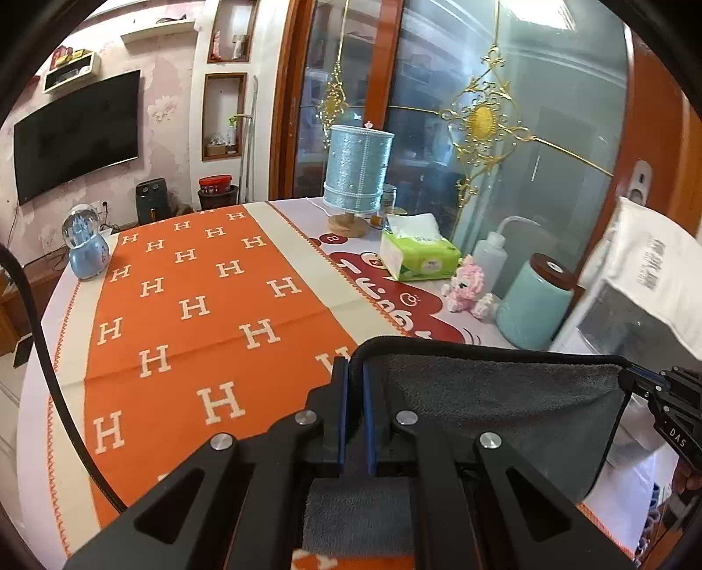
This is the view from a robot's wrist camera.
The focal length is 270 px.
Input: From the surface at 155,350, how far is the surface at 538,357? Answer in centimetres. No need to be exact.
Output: 40 cm
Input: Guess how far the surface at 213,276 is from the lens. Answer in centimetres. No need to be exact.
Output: 43 cm
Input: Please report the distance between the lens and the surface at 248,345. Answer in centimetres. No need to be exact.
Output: 32 cm
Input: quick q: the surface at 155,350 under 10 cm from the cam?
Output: nope
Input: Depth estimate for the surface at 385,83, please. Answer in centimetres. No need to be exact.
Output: 58 cm
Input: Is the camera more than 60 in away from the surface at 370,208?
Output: nope
